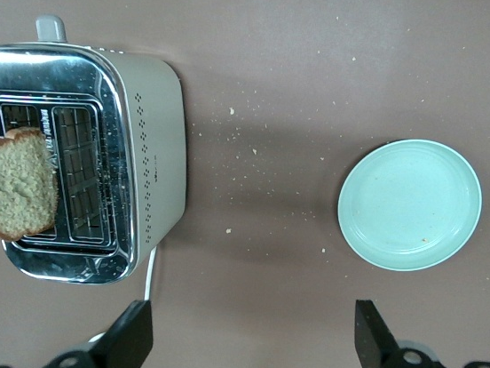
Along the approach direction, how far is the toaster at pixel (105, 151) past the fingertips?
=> 17.2 cm
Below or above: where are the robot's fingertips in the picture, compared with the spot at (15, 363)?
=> above
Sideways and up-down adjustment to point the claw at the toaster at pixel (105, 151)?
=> 15.5 cm to the left, 7.2 cm up
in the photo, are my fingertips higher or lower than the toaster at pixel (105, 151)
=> lower
